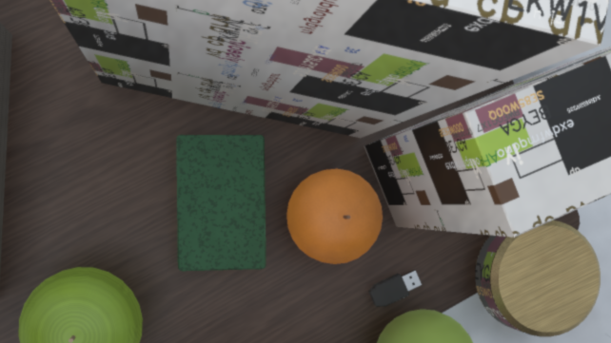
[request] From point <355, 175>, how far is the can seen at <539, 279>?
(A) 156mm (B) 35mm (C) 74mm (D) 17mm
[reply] (A) 156mm
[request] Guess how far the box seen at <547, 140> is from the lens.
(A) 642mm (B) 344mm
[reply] (B) 344mm
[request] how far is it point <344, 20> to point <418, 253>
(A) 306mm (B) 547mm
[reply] (A) 306mm
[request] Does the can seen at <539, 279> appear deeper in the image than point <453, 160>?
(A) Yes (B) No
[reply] (A) Yes
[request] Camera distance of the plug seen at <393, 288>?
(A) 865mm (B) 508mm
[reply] (B) 508mm
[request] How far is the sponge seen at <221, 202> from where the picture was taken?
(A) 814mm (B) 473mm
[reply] (B) 473mm
